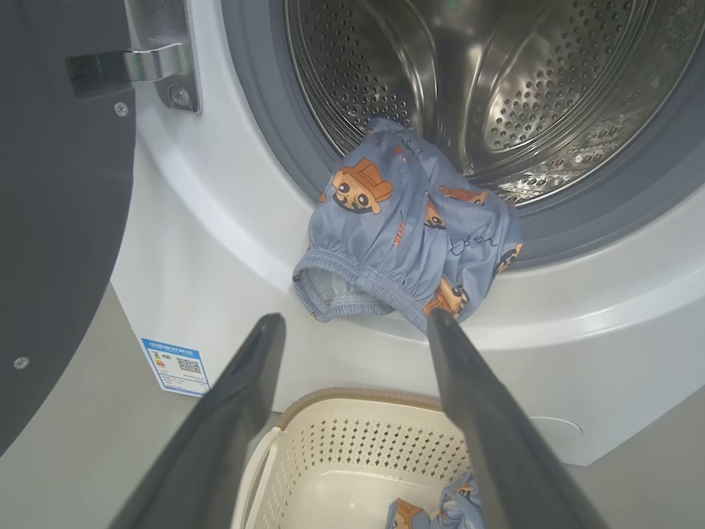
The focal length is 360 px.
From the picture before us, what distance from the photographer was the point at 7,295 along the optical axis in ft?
0.521

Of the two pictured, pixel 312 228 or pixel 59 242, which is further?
pixel 312 228

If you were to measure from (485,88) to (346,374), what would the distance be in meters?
0.409

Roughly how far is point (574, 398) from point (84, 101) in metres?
0.454

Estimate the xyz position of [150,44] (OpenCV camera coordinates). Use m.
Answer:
(-0.106, -0.116, 0.189)

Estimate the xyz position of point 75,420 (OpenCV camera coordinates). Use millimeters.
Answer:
(-337, 190, 447)

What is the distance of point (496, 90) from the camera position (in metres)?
0.476

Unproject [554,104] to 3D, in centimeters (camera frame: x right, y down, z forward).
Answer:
(27.3, -21.6, 47.4)

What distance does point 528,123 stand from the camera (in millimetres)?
494

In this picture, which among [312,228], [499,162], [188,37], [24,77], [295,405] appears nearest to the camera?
[24,77]

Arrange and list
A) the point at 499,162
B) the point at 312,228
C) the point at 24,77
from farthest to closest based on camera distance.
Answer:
the point at 499,162, the point at 312,228, the point at 24,77

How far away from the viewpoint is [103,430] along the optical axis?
1.456 ft

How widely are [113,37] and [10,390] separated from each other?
0.591 feet

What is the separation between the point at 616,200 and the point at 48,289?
34.9cm

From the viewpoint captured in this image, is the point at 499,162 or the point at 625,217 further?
the point at 499,162

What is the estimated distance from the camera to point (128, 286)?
341 millimetres

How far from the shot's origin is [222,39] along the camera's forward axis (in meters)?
0.198

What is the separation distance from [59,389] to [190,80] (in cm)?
46.7

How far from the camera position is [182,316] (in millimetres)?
357

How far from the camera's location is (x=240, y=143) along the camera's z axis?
0.246 meters

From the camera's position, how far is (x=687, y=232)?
24.2cm

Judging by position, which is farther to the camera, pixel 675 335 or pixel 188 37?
pixel 675 335

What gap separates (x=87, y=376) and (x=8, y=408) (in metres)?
0.360
